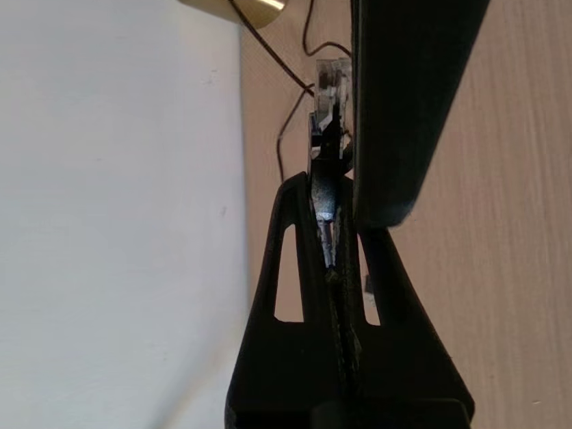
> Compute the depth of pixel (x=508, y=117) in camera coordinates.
~35.4 centimetres.
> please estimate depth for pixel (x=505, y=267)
~35.9 centimetres.
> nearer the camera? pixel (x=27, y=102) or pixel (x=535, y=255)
Pixel (x=535, y=255).
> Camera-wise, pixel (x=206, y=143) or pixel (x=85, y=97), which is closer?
Pixel (x=85, y=97).
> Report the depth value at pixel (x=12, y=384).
~37.9 centimetres.
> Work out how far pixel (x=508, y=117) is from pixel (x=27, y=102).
~42.7 centimetres.
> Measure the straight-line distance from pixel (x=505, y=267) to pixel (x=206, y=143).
~35.5 centimetres.
